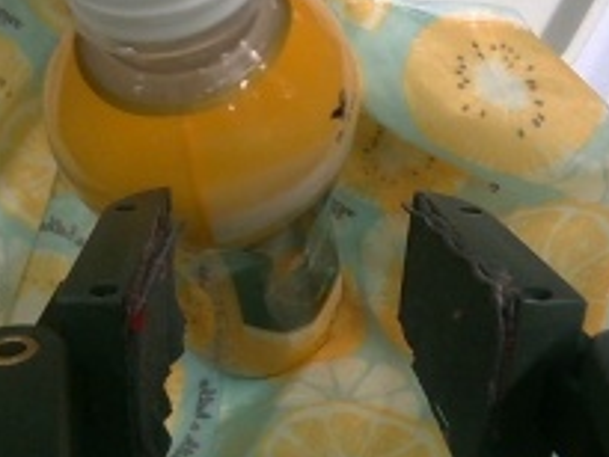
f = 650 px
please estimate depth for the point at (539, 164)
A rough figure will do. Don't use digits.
Seventeen centimetres

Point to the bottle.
(203, 135)

